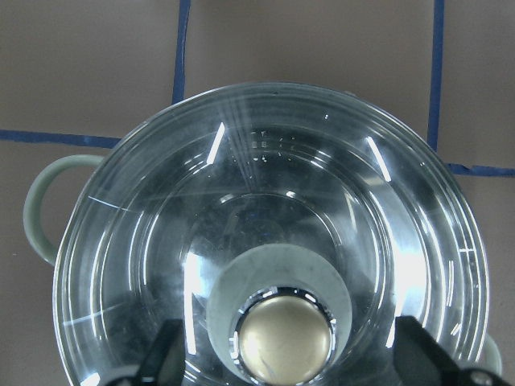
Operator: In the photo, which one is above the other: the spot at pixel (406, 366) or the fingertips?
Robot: In the photo, the fingertips are above the spot at pixel (406, 366).
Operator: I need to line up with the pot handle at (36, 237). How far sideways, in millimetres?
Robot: It's 141 millimetres to the left.
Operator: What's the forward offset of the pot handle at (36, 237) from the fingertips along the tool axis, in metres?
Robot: 0.059 metres.
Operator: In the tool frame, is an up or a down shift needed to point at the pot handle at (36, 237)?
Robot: It's up.
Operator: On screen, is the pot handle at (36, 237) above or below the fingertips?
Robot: The pot handle at (36, 237) appears above the fingertips in the image.
